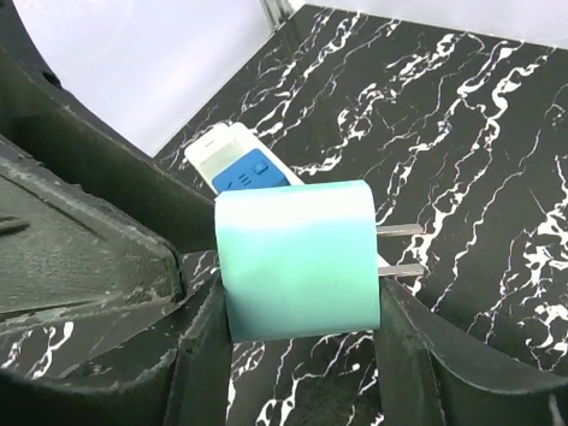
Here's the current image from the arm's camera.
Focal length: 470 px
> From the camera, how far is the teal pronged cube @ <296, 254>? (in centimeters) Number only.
12.3
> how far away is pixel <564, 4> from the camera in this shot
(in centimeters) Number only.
50.3
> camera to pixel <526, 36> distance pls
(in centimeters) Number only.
56.4
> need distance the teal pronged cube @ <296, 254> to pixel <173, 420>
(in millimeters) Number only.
55
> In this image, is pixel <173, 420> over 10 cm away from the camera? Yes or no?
no
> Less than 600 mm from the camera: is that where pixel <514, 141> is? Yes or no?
yes
